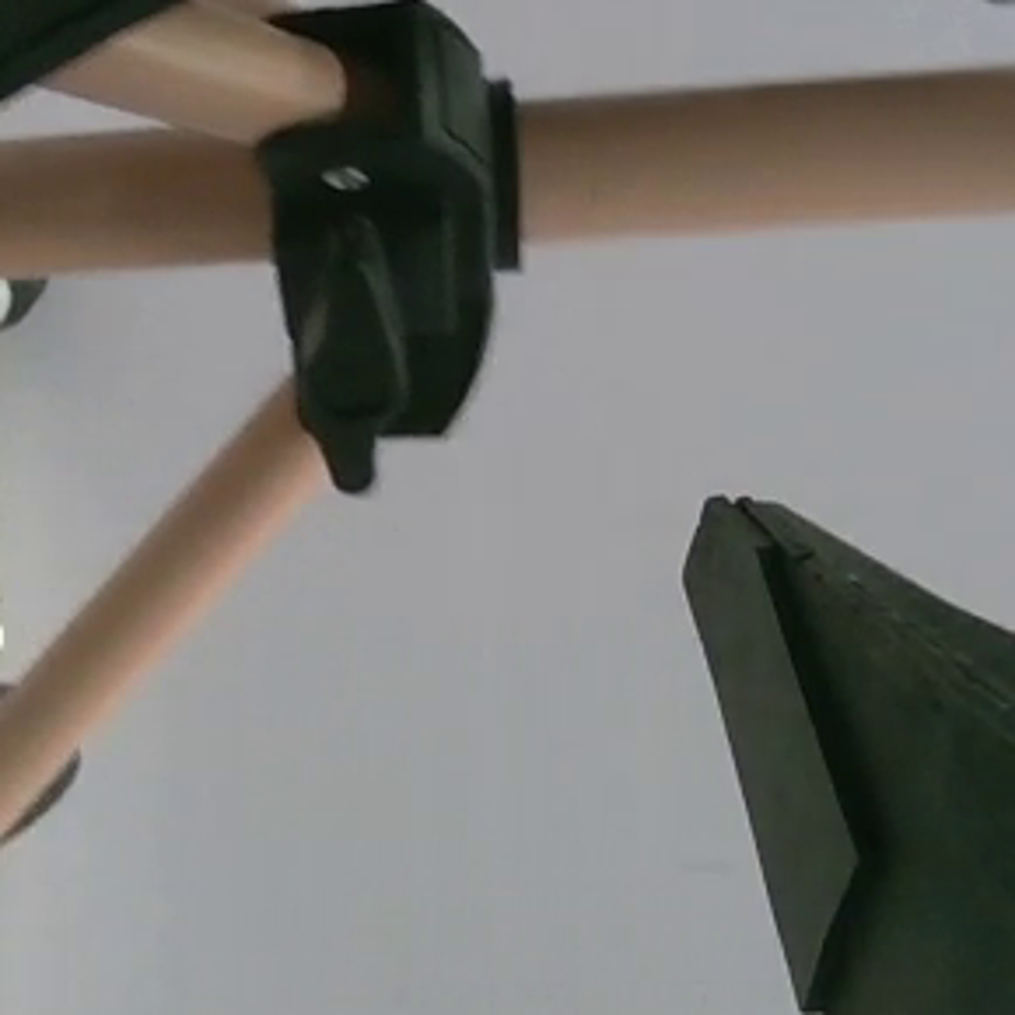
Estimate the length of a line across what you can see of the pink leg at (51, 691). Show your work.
Real size ≈ 1.2 cm
Edge pixels: (28, 669), (90, 726)
Size in the image = √((90 - 28)² + (726 - 669)²) = 84 px
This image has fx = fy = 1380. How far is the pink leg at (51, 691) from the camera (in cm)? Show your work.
Depth = focal length · real size / size in the image = 1380 · 1.2 / 84 = 19.7 cm
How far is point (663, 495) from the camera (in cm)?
61.4
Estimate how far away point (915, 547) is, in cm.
59.9
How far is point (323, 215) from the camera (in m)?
0.156
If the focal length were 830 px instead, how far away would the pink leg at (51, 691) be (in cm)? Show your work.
Depth = focal length · real size / size in the image = 830 · 1.2 / 84 = 11.9 cm
